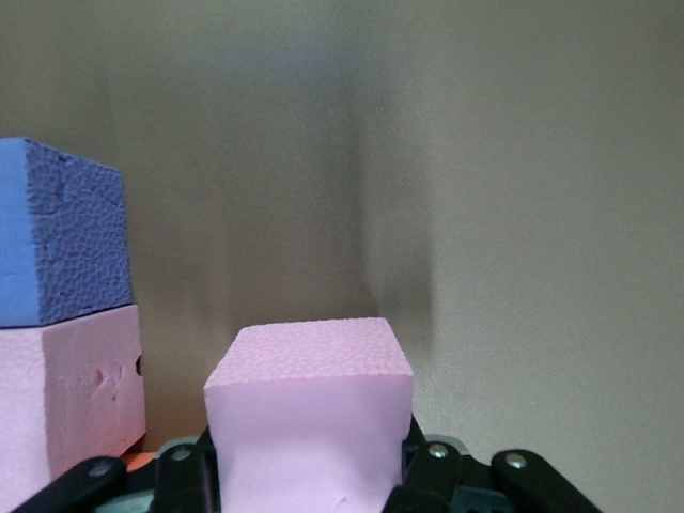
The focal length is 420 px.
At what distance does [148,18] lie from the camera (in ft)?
0.618

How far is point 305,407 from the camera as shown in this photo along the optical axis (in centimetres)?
11.5

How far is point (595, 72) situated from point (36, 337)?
0.799 ft

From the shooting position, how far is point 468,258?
7.41 inches

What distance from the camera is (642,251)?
0.611ft

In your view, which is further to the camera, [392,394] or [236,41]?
[236,41]

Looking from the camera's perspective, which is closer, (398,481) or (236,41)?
(398,481)

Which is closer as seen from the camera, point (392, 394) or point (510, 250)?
point (392, 394)

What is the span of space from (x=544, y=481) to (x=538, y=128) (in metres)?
0.148

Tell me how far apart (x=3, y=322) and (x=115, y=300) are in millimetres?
48

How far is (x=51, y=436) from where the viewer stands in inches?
5.21

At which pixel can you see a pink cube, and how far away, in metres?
(64, 390), 0.139 metres

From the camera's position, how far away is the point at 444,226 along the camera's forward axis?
188mm

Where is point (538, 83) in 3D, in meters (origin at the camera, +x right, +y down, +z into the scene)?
(0.087, -0.079, 0.185)

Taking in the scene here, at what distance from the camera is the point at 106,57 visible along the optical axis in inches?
7.44

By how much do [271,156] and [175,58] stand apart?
64mm

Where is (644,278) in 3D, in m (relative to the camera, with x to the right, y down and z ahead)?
(0.137, 0.009, 0.187)

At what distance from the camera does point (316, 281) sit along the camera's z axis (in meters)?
0.190
